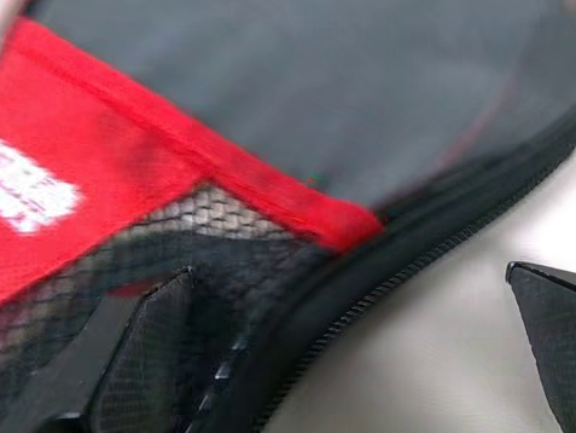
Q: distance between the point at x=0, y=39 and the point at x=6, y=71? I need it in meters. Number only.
0.027

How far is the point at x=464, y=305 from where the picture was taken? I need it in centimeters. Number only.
10.9

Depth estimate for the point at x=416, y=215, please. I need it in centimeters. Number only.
10.5

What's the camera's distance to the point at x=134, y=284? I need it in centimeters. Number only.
8.6

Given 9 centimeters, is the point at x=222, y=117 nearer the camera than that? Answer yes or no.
no

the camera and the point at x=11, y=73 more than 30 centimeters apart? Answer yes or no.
no

